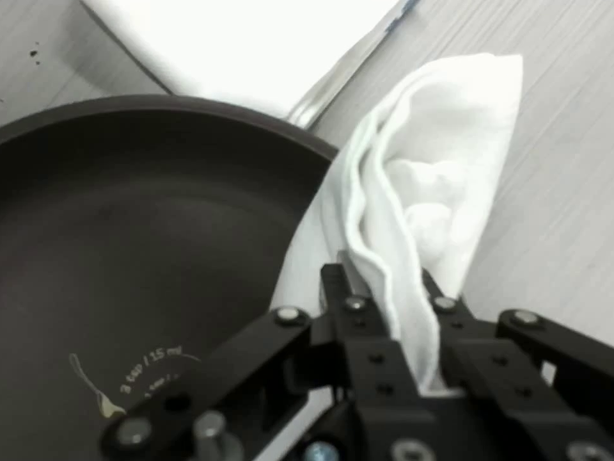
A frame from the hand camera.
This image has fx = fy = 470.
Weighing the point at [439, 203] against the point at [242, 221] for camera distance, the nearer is the point at [439, 203].
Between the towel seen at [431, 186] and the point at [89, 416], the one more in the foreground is the towel seen at [431, 186].
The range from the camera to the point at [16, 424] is 10 in.
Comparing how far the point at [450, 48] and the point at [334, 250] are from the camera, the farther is the point at [450, 48].
